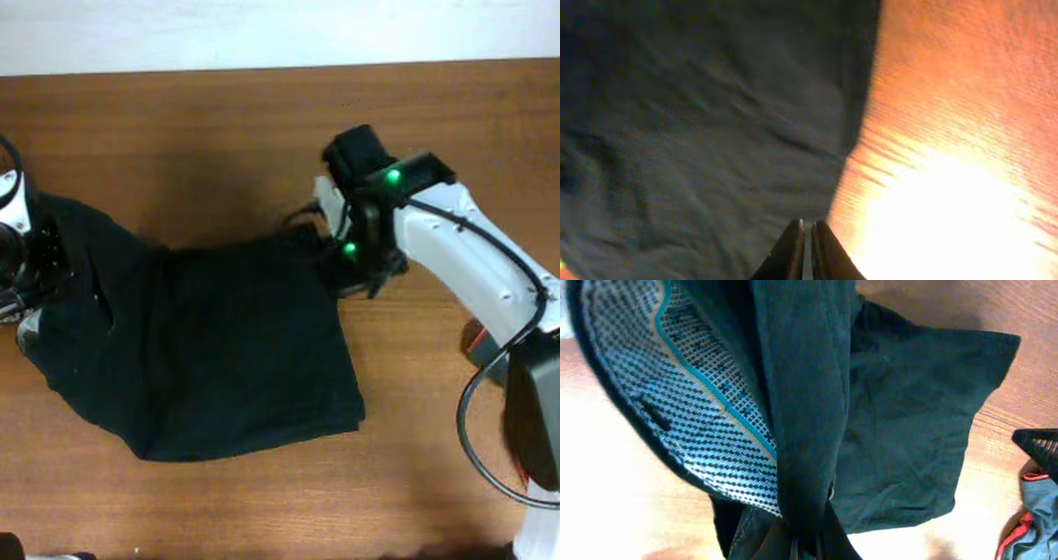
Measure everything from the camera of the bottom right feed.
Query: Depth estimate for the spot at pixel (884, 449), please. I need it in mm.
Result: 362 millimetres
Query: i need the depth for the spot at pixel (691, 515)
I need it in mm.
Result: 324 millimetres
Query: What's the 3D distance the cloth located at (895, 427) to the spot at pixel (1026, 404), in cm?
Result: 23.8 centimetres
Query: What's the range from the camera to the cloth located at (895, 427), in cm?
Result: 35.5 centimetres
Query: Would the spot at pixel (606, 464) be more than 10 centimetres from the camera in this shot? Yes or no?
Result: yes
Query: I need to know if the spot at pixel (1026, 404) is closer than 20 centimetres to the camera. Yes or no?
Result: no
